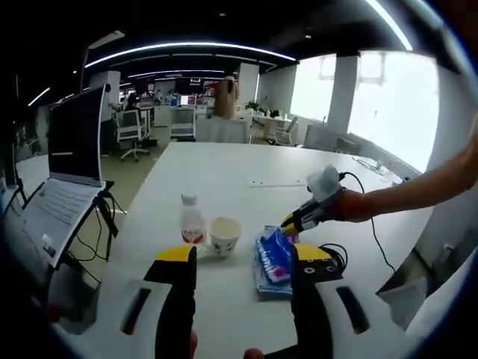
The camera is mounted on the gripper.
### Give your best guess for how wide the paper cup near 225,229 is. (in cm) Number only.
6.1

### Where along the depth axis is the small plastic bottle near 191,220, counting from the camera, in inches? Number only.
10.8

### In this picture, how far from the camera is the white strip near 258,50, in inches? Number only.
140.6

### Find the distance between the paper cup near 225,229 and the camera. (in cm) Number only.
33.1

